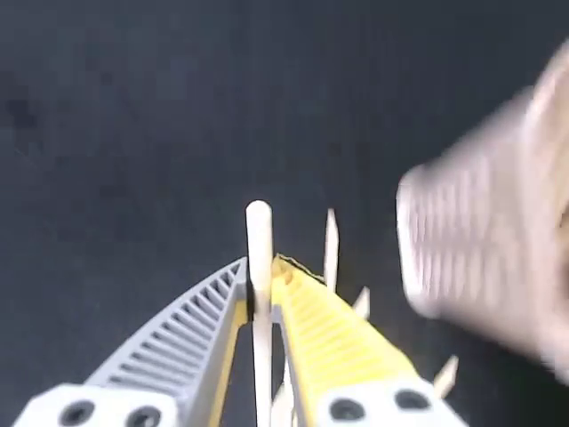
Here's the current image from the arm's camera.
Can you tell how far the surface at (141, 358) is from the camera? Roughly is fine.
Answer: About 3 inches.
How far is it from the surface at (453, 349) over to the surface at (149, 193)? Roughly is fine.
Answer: I'd say 9 inches.
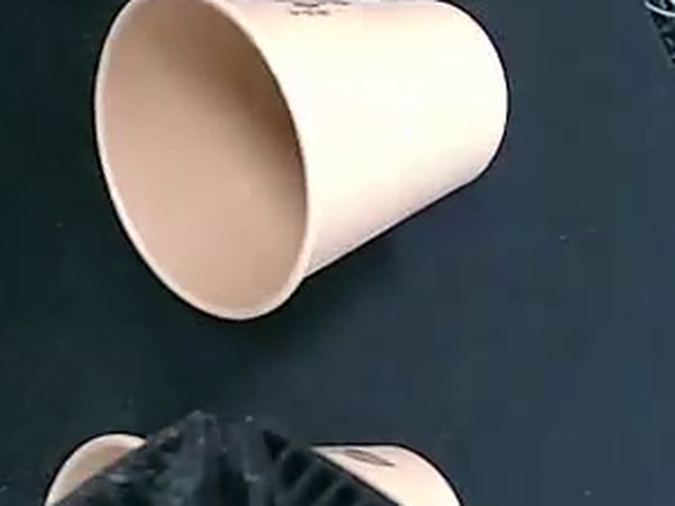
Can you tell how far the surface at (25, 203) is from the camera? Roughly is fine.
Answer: About 10 inches.
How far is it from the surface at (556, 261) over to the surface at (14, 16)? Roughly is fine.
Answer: I'd say 7 inches.
